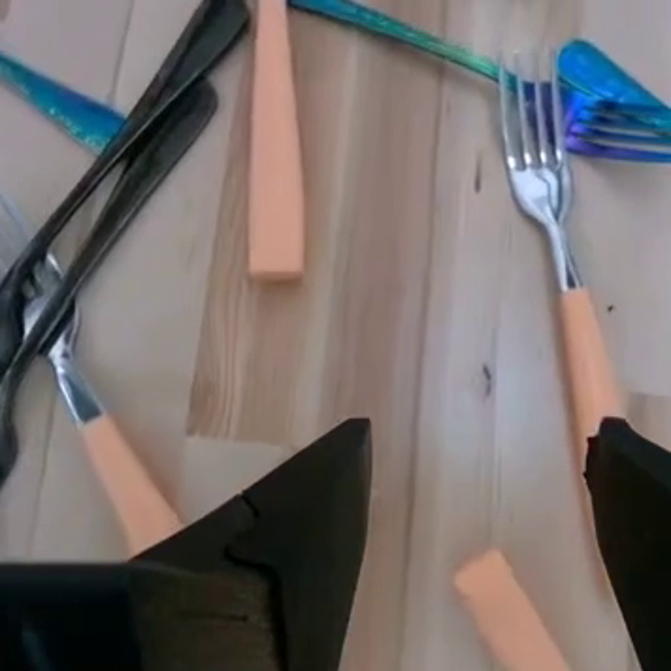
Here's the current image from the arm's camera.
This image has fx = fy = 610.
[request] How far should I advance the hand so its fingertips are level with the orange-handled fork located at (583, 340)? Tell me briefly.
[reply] Roughly 10.6 cm.
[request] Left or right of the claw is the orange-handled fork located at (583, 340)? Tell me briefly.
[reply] Right, I think.
